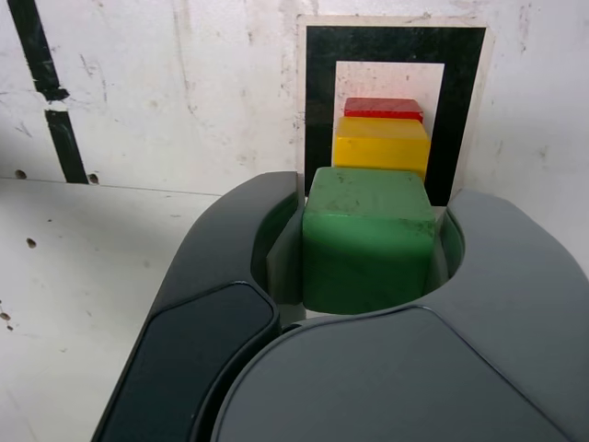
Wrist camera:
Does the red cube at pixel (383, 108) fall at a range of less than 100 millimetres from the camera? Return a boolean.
false
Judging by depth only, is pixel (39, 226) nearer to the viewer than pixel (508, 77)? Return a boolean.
false
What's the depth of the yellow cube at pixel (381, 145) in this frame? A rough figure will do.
150 millimetres
